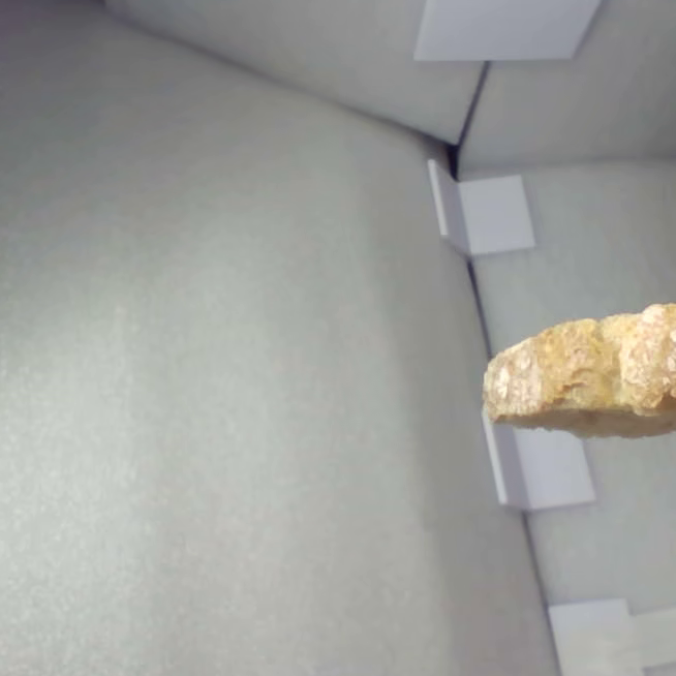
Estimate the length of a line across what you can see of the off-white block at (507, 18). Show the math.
Actual span ≈ 13.5 cm
Edges: (423, 18), (591, 18)
Span in the image = 591 - 423 = 168 px
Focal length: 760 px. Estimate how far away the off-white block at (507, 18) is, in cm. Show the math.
Depth = focal length × actual span / span in the image = 760 × 13.5 / 168 = 61.1 cm
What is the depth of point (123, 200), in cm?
54.3
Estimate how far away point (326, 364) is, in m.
0.571
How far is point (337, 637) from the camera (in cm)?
49.9
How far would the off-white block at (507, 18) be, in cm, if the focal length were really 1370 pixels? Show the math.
Depth = focal length × actual span / span in the image = 1370 × 13.5 / 168 = 110.1 cm
